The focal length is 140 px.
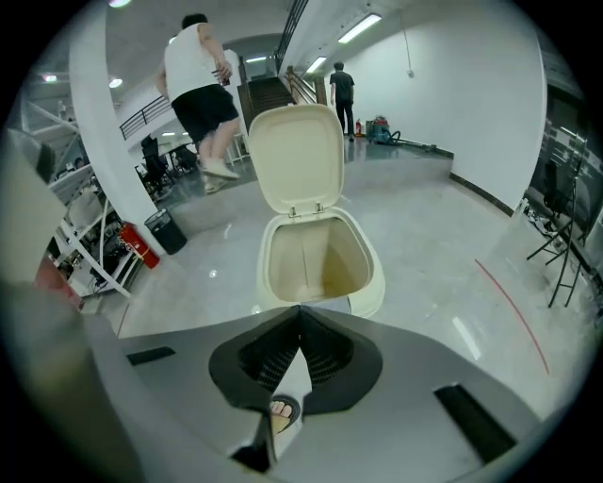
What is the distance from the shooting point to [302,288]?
582mm

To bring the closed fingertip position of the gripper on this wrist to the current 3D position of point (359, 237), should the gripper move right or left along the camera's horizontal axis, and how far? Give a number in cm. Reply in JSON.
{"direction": "right", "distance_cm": 12.3}

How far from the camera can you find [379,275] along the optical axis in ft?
0.671

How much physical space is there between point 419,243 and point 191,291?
53.33 inches

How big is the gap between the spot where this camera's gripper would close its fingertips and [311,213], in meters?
0.284

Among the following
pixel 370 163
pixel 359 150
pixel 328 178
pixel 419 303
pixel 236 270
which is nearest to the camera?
pixel 328 178

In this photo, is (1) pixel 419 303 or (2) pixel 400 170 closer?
(1) pixel 419 303

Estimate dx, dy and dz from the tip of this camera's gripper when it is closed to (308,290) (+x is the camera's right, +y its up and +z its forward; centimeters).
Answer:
(3.6, -16.7, 47.0)

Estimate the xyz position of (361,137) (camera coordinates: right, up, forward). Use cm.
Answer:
(145.8, 246.0, 290.3)

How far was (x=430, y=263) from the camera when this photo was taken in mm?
585

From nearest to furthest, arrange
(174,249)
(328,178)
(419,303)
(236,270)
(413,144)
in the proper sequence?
(328,178)
(419,303)
(236,270)
(174,249)
(413,144)

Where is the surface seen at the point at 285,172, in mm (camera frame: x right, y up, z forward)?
(-35, 148, 302)

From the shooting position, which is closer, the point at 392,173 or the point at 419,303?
the point at 419,303

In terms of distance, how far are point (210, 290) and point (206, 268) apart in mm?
184

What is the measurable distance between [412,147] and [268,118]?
8.836ft

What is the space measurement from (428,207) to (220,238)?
171.1 centimetres

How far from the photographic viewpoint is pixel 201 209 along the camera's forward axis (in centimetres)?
101.3

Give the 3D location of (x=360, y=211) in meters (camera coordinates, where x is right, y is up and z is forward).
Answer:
(0.438, 0.194, 1.008)

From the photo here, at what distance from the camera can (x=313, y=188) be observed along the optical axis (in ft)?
1.106

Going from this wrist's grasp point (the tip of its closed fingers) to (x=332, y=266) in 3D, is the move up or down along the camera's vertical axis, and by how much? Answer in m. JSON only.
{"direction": "down", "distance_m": 0.050}

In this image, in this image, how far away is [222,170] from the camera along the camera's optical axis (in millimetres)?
892

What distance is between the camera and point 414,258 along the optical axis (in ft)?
2.080

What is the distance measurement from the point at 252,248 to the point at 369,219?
2.669ft

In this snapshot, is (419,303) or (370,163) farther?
(370,163)

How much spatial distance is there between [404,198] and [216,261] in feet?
5.151

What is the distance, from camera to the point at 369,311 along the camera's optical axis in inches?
7.22

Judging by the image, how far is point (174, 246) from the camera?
0.936 metres
